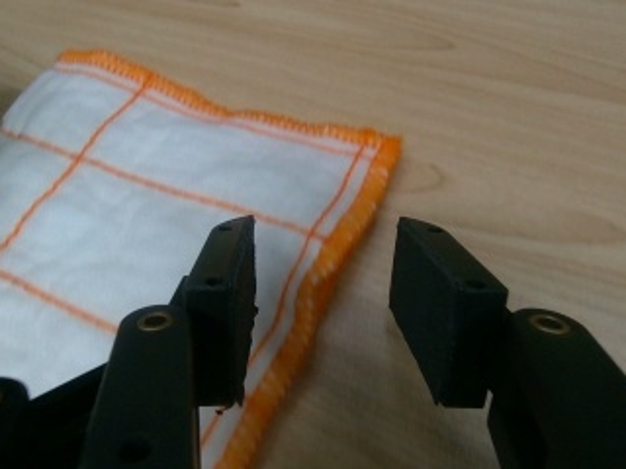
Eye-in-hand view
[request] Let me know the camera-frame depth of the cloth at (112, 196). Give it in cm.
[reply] Somewhere near 13.5 cm.
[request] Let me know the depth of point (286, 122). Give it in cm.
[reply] Somewhere near 15.2 cm.
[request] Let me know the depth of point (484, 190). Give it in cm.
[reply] Somewhere near 13.5 cm.
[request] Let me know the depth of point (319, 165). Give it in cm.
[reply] Somewhere near 14.2 cm.
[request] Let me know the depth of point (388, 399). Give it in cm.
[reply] Somewhere near 10.7 cm.
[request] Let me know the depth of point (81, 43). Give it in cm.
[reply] Somewhere near 19.0 cm.
